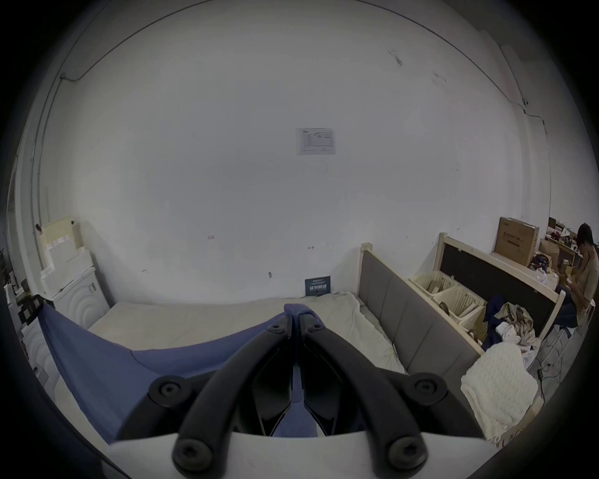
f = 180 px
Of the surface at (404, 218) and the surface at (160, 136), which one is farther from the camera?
The surface at (404, 218)
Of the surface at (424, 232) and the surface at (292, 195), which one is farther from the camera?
The surface at (424, 232)
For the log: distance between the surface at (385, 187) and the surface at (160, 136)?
Approx. 58.6 inches
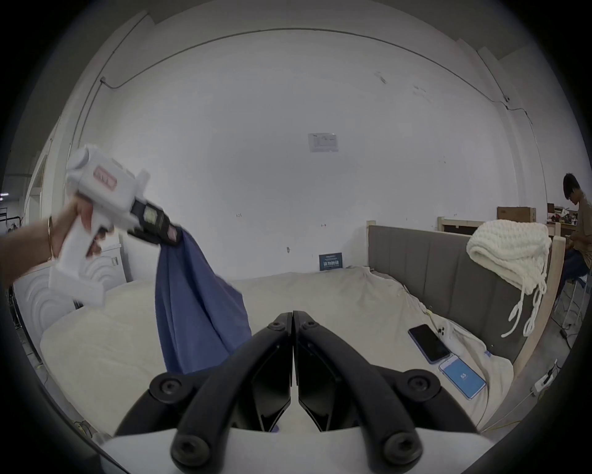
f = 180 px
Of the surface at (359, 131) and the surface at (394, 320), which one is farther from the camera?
The surface at (359, 131)
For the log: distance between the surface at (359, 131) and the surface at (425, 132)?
Approx. 30.2 inches
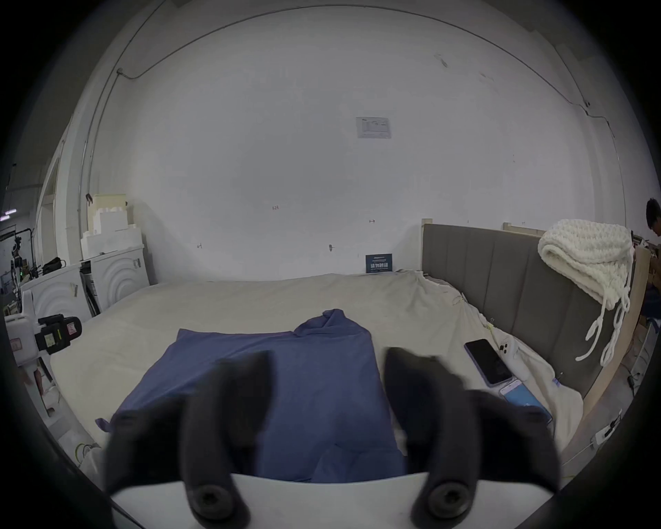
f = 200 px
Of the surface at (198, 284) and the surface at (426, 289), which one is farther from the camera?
The surface at (198, 284)
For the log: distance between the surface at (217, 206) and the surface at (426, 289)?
Approx. 54.7 inches
